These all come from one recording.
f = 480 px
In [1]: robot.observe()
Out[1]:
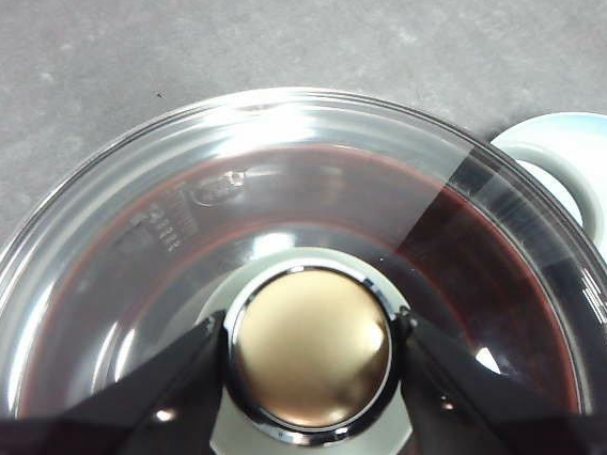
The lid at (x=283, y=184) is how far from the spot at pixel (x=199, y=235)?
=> 4.7 centimeters
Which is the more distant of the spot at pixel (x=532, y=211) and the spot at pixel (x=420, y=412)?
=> the spot at pixel (x=532, y=211)
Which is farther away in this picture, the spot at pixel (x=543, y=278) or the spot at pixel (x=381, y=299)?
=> the spot at pixel (x=543, y=278)
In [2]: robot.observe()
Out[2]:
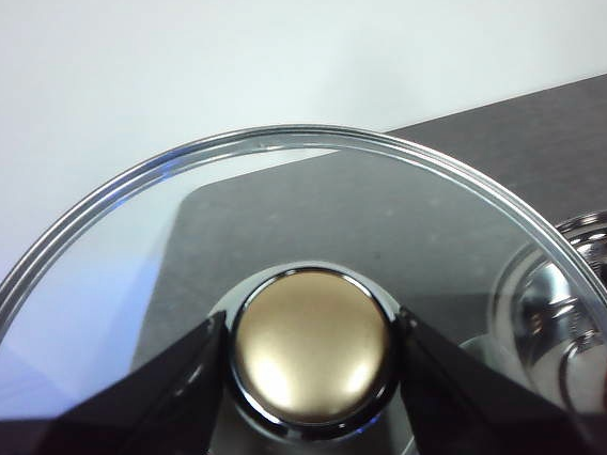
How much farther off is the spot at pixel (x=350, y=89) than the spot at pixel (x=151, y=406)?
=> 70.2 centimeters
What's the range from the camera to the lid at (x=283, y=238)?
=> 72.9 centimeters
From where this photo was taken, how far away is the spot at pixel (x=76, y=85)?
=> 74.2 centimeters
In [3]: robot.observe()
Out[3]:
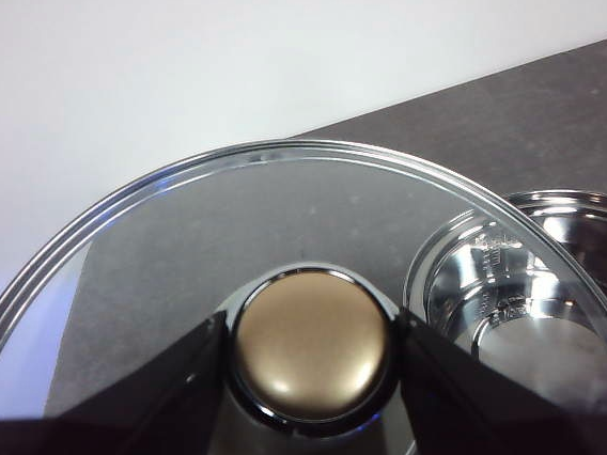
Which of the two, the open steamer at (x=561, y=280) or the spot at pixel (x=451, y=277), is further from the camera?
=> the spot at pixel (x=451, y=277)
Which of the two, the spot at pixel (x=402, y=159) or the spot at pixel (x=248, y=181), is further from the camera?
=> the spot at pixel (x=248, y=181)
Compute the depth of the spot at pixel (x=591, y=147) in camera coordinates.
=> 65.7 centimeters
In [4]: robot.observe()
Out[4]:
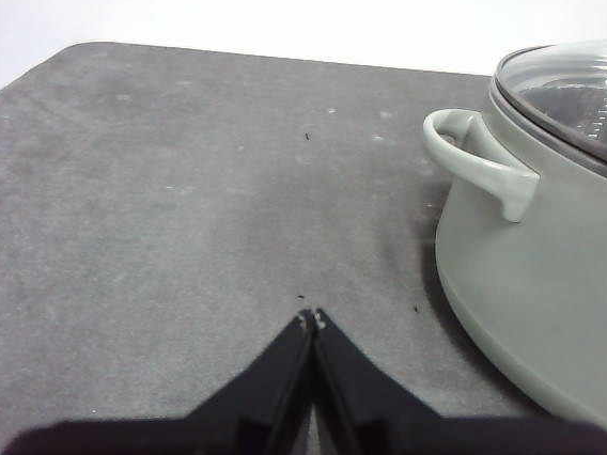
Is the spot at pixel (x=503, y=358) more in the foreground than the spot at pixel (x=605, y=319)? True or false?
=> false
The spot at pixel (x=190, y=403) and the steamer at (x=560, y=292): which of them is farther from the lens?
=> the spot at pixel (x=190, y=403)
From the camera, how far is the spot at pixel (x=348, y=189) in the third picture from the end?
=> 72.4 centimeters
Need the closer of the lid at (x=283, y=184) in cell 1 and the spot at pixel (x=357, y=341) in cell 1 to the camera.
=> the spot at pixel (x=357, y=341) in cell 1
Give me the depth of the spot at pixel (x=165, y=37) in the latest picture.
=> 72.4 centimeters
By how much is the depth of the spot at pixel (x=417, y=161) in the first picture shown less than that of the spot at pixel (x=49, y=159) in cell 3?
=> 56.2 centimeters
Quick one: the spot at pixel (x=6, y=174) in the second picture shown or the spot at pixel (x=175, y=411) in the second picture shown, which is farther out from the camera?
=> the spot at pixel (x=6, y=174) in the second picture shown
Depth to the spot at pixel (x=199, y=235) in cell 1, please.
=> 23.3 centimeters
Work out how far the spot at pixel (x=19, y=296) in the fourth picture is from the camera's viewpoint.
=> 29.1 centimeters
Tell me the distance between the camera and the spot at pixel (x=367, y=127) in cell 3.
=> 84.1 centimeters
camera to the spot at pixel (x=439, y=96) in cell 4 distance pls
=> 64.3 centimeters
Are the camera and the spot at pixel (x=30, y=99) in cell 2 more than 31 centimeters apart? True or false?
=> true
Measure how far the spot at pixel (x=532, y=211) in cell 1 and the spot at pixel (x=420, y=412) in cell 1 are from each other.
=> 12.6 centimeters
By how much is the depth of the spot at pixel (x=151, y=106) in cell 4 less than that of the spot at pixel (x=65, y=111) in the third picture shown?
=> 19.6 centimeters
